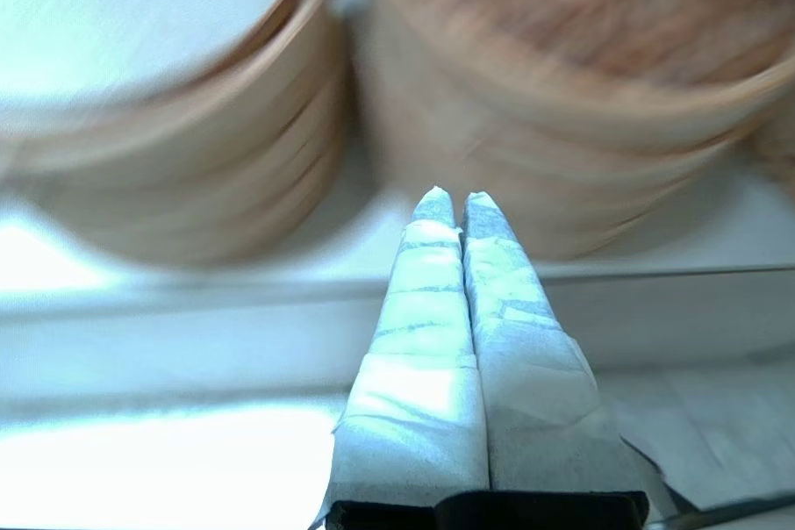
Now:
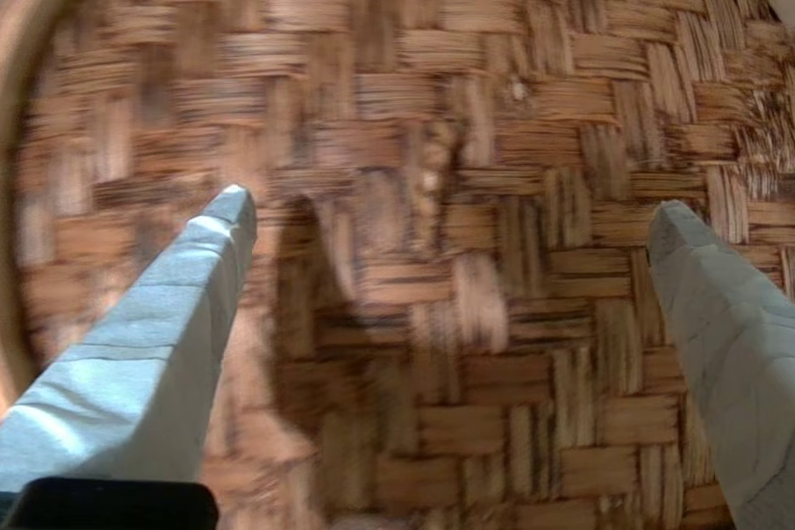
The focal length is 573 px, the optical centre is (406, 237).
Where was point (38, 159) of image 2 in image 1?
out of view
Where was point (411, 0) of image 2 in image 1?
out of view
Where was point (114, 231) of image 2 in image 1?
out of view
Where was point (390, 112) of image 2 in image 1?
out of view
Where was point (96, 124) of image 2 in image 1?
out of view
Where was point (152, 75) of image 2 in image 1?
out of view
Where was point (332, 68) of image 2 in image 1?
out of view
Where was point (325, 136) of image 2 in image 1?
out of view
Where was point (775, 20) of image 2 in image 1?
out of view
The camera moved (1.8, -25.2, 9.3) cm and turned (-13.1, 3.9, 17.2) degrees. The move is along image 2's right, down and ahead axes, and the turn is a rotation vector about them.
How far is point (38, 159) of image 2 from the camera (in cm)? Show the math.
Match in image 1: out of view, so can't triangulate
Depth ≈ 16.0 cm
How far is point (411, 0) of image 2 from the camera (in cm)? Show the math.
Match in image 1: out of view, so can't triangulate
Depth ≈ 16.5 cm
